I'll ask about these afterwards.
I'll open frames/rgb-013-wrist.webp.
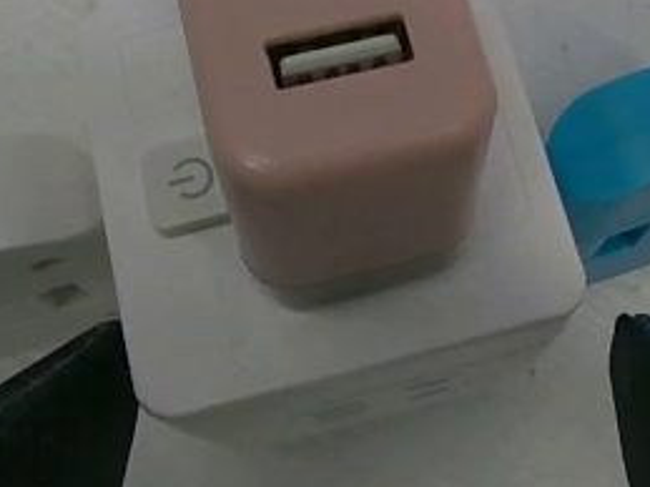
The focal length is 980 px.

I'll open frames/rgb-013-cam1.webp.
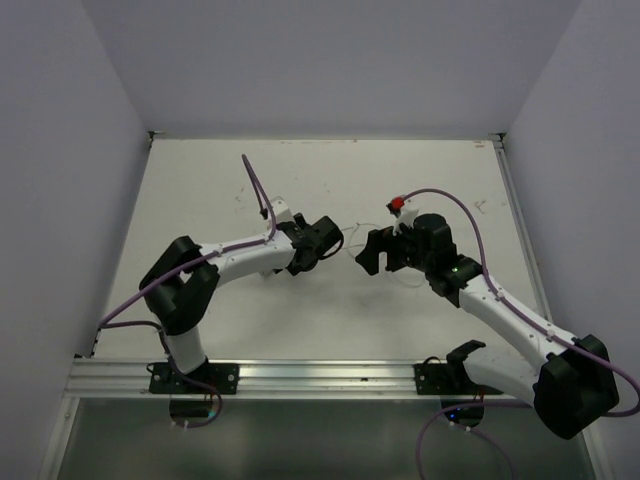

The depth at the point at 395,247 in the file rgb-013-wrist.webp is 107 millimetres.
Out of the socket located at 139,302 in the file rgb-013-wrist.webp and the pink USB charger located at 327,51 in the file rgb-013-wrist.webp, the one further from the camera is the socket.
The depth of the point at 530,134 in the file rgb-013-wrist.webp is 125 millimetres.
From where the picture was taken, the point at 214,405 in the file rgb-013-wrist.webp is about 121 millimetres away.
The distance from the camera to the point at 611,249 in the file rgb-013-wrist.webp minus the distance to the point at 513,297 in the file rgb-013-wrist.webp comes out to 42 millimetres.
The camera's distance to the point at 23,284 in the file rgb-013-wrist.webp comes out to 148 millimetres.
